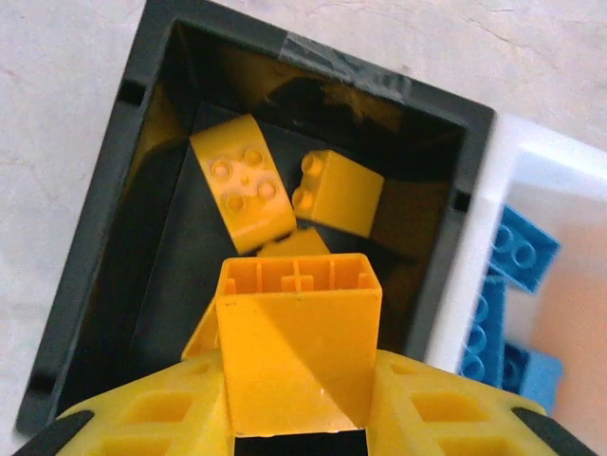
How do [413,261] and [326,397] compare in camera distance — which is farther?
[413,261]

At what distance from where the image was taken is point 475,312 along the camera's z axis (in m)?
0.19

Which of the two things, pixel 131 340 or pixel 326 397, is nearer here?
pixel 326 397

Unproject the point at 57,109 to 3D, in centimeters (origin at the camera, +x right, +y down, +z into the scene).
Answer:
(-11.5, -5.7, 17.7)

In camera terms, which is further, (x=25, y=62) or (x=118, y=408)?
(x=25, y=62)

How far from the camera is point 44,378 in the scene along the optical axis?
0.11 m

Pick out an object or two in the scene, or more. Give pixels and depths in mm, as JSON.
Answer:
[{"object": "yellow brick", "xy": [298, 332], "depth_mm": 73}, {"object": "black bin", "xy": [100, 237], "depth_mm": 109}]

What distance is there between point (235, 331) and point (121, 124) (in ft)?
0.24

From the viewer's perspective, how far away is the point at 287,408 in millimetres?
79

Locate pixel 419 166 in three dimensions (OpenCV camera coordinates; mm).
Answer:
(50, -26, 153)

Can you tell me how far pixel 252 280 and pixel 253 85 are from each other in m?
0.09

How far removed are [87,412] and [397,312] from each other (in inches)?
4.15

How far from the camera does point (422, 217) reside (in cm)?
14.1

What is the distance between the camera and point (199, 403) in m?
0.07

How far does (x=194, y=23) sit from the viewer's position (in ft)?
0.36

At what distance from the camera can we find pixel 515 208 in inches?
8.11

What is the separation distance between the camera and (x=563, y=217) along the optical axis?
0.19 metres

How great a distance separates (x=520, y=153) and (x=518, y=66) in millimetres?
116
